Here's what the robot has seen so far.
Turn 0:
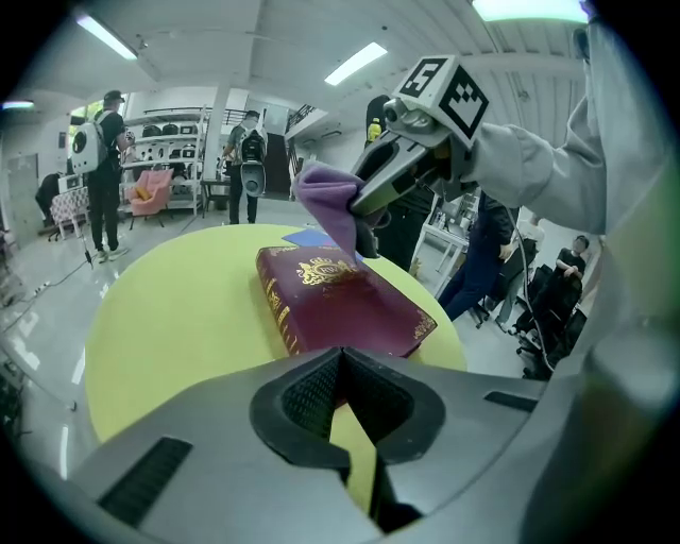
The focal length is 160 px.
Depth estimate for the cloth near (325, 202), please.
~162 millimetres

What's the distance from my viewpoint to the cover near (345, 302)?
~174 millimetres

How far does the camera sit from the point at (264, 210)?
~3850 millimetres

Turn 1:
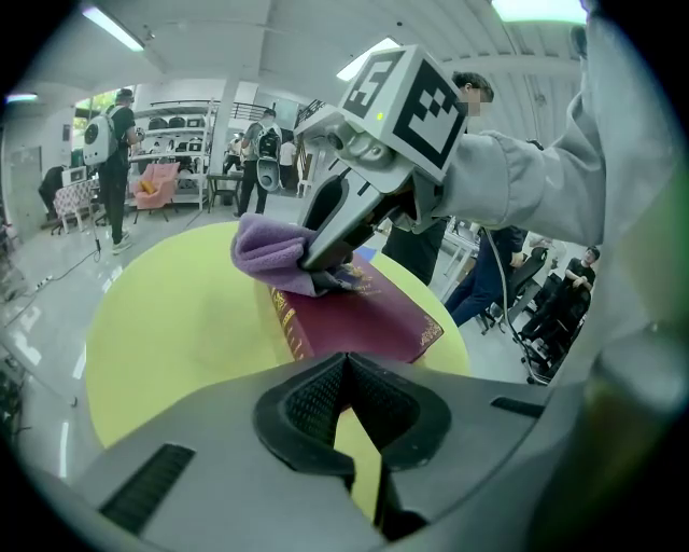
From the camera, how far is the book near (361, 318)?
~156 millimetres

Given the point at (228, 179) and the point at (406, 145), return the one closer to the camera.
The point at (406, 145)

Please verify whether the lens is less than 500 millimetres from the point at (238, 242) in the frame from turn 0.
Yes

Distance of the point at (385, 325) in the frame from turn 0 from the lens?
~157 millimetres

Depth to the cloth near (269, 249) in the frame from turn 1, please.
~133 millimetres

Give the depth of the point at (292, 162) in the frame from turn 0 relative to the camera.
~4857 millimetres

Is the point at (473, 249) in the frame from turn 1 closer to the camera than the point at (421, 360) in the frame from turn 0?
No

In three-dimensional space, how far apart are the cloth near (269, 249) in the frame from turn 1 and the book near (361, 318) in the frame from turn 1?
~107 millimetres

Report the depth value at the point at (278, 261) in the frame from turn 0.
~208 millimetres

